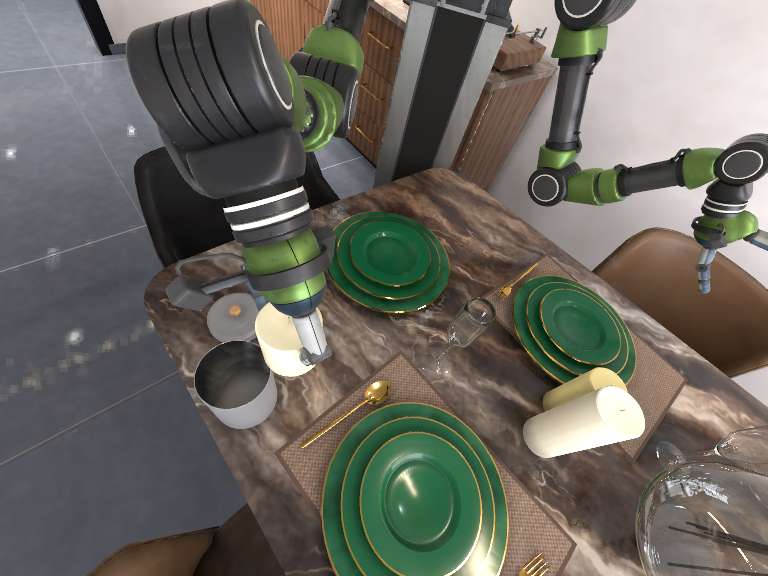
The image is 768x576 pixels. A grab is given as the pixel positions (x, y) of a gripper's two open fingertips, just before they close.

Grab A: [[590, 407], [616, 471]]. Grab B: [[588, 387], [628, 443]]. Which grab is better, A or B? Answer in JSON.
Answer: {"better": "B", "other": "finger_hits_object"}

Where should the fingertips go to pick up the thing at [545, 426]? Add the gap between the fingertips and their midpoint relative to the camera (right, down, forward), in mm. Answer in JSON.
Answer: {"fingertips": [[590, 387], [625, 446]], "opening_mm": 90, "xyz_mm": [345, 197, 520]}

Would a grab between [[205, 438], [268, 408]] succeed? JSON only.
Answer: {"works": false, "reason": "slips"}

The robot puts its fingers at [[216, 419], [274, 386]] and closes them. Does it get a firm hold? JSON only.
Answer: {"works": true}

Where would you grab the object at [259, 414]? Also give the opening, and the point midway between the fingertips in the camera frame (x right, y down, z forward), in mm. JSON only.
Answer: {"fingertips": [[215, 419], [276, 392]], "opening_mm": 90, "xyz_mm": [-206, 177, 506]}

